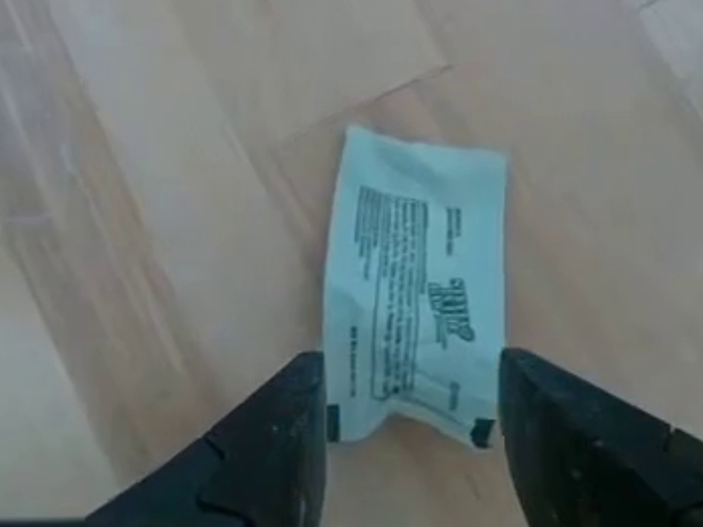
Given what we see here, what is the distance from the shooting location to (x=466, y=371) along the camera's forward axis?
118mm

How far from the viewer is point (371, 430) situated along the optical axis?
0.117 metres

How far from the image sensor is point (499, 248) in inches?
5.04

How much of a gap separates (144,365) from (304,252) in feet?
0.117

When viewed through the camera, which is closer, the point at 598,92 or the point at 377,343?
the point at 377,343

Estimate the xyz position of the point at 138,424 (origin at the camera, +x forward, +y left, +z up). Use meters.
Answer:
(0.116, 0.038, -0.029)

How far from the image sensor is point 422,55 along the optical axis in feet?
0.452

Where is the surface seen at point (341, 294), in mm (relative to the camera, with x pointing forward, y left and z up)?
(120, 2, -6)

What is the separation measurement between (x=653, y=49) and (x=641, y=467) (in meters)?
0.111

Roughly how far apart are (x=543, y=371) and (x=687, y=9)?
0.103 m

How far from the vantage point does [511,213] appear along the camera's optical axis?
0.435ft

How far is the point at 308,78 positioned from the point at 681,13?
0.087 meters

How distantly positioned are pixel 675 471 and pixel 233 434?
4.7 cm

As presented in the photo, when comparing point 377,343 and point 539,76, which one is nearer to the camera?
point 377,343

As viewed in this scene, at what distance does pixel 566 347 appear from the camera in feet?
0.422

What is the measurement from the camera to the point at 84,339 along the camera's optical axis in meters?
0.118

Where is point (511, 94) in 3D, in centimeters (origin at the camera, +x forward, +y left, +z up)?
(13.8, -3.4, 3.6)

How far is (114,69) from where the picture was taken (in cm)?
12.9

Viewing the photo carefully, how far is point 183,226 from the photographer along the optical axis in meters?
0.124
